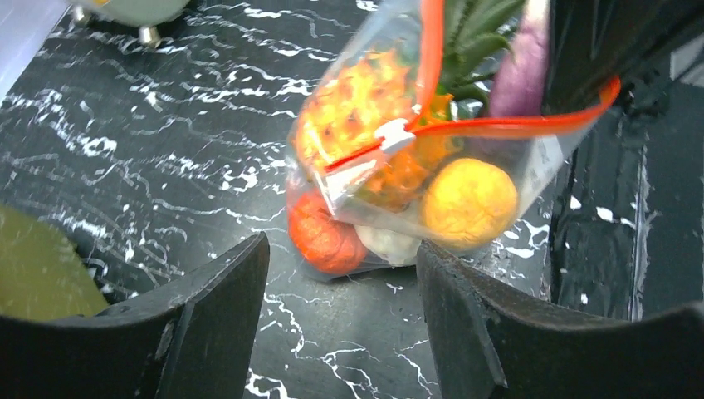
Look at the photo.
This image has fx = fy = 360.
From the lens, the spot at (322, 169) is about 20 centimetres away.
The spot at (202, 125) has a depth from the camera of 44 centimetres.
The distance from the camera to the spot at (383, 220) is 23 centimetres.
Along the camera's viewing axis, the spot at (300, 20) is 48 centimetres out.
The nearer to the camera, of the spot at (513, 76) and the spot at (77, 197), is the spot at (513, 76).
In camera coordinates, the spot at (262, 326) has a depth of 35 centimetres.
